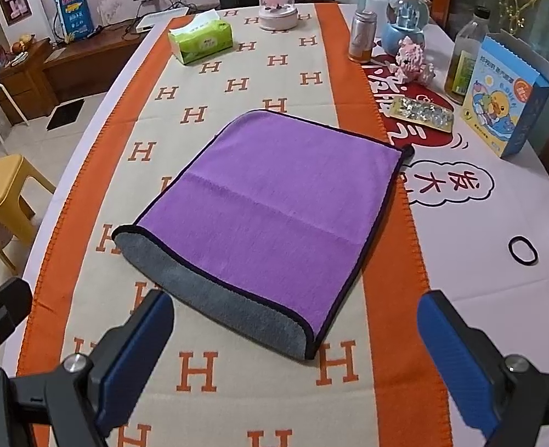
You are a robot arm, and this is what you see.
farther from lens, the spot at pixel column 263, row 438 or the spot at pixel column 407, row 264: the spot at pixel column 407, row 264
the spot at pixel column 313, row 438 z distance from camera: 0.284 m
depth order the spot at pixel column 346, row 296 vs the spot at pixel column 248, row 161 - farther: the spot at pixel column 248, row 161
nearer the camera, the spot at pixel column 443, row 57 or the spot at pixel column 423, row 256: the spot at pixel column 423, row 256
